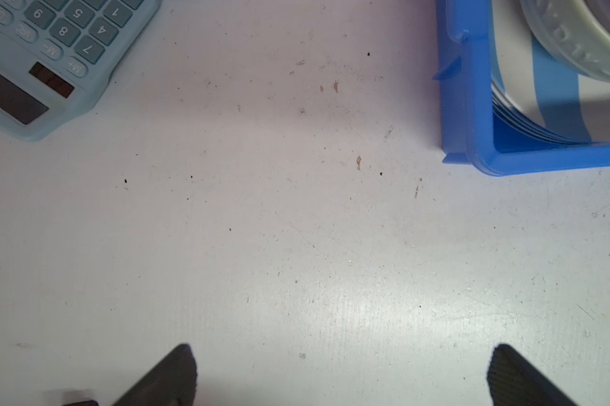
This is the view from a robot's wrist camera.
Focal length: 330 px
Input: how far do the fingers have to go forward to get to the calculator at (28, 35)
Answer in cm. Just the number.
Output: 20.6
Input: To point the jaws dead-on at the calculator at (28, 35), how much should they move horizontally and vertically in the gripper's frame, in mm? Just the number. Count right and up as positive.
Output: (-234, 69)
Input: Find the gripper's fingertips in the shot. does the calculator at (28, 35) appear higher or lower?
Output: higher
